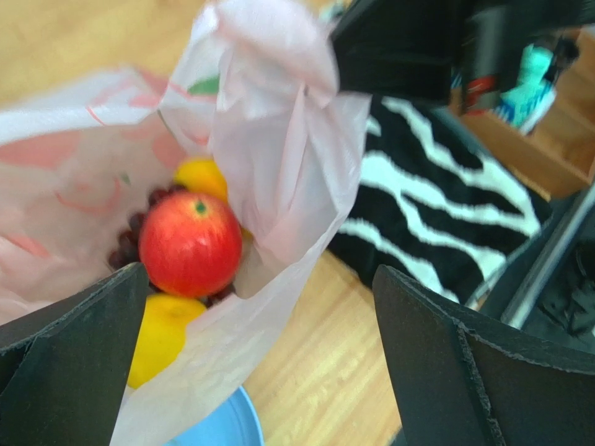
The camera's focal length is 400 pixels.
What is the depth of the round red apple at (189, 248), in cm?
29.9
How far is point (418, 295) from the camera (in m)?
0.112
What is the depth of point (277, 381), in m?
0.392
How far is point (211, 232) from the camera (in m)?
0.292
